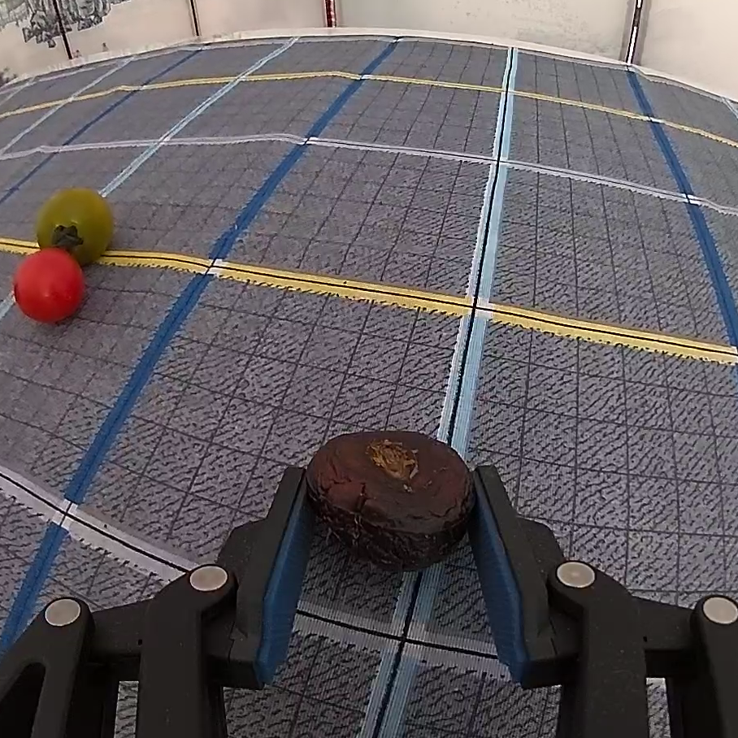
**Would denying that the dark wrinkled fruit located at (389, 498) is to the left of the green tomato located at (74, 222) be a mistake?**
No.

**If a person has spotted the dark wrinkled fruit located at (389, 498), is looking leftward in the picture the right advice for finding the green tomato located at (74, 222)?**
Yes.

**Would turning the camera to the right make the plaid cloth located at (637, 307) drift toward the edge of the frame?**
No.

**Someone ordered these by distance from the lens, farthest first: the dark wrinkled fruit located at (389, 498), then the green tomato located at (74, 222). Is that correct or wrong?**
Wrong.

